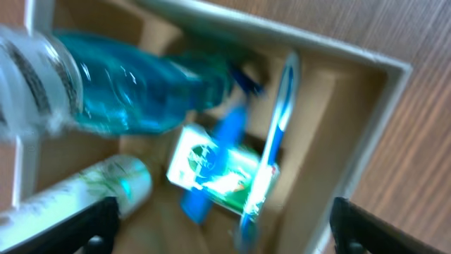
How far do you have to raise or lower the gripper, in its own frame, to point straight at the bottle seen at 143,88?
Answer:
It's 4.5 cm up in the gripper's frame.
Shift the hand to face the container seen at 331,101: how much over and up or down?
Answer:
Correction is 8.9 cm right and 0.7 cm up.
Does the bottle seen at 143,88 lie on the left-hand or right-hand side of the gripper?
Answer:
Looks like left.
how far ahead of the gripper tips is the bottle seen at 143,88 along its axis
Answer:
2.0 cm.
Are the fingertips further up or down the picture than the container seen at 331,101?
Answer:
In the picture, the fingertips appear further down.
